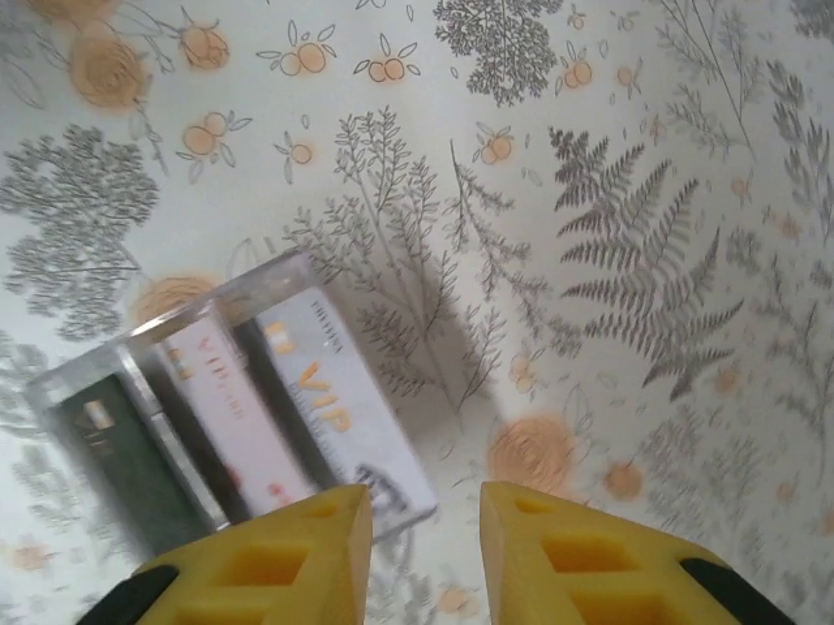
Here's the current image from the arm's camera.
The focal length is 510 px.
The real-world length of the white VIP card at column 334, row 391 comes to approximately 8.9cm.
